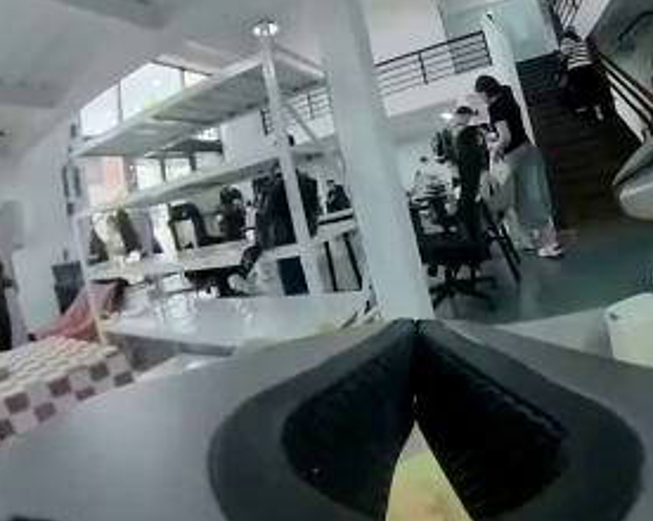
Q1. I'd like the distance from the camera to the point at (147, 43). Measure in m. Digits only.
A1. 2.46

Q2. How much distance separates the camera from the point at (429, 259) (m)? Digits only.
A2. 2.12

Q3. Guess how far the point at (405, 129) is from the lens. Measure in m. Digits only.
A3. 6.74

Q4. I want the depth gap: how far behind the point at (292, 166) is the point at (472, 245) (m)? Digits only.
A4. 0.52

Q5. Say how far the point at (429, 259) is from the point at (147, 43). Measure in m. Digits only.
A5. 2.70

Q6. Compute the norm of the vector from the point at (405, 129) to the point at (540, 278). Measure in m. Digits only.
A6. 5.32

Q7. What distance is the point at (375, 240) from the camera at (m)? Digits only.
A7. 1.85

